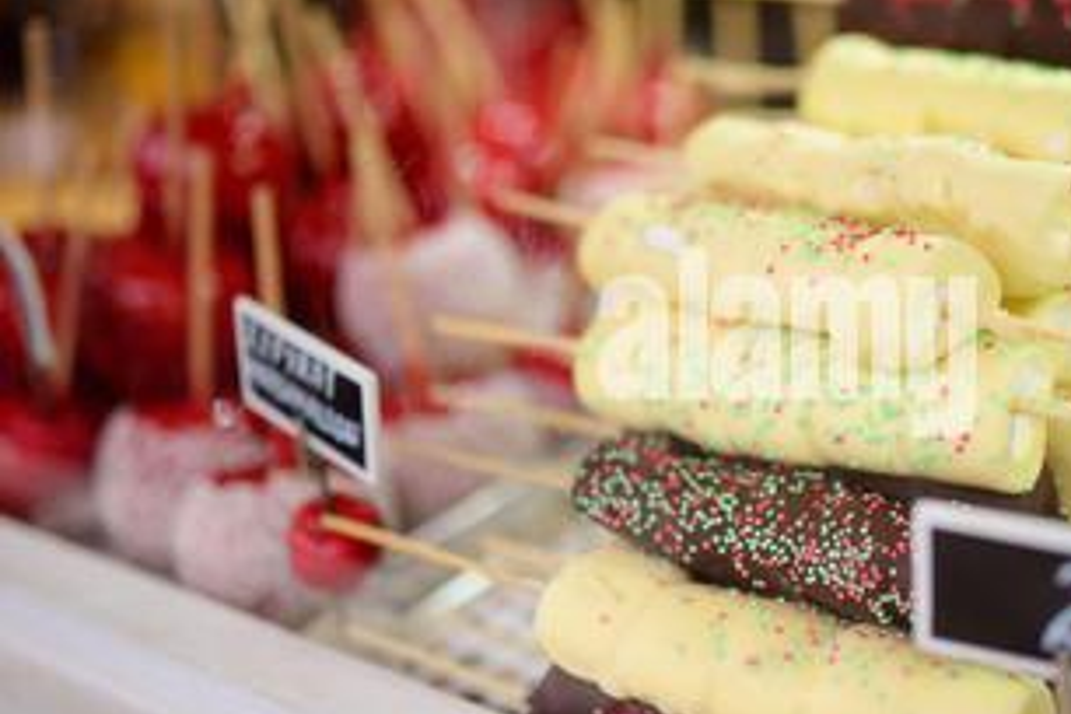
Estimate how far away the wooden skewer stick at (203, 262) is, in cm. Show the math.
Edges: (200, 148), (203, 407)
Physical size ≈ 8.7 cm
Size in the image = sqrt((203 - 200)^2 + (407 - 148)^2) = 259 px
Focal length ≈ 1990 px
Distance from the camera = focal length * physical size / size in the image = 1990 * 8.7 / 259 = 66.8 cm
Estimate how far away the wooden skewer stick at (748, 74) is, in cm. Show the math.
Edges: (682, 70), (799, 82)
Physical size ≈ 4.2 cm
Size in the image = sqrt((799 - 682)^2 + (82 - 70)^2) = 118 px
Distance from the camera = focal length * physical size / size in the image = 1990 * 4.2 / 118 = 70.8 cm
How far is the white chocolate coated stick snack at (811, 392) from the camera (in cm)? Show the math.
Edges: (573, 359), (1046, 422)
Physical size ≈ 12.0 cm
Size in the image = sqrt((1046 - 573)^2 + (422 - 359)^2) = 477 px
Distance from the camera = focal length * physical size / size in the image = 1990 * 12.0 / 477 = 50.1 cm
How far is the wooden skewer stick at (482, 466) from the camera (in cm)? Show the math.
Edges: (393, 445), (572, 480)
Physical size ≈ 6.2 cm
Size in the image = sqrt((572 - 393)^2 + (480 - 445)^2) = 182 px
Distance from the camera = focal length * physical size / size in the image = 1990 * 6.2 / 182 = 67.8 cm
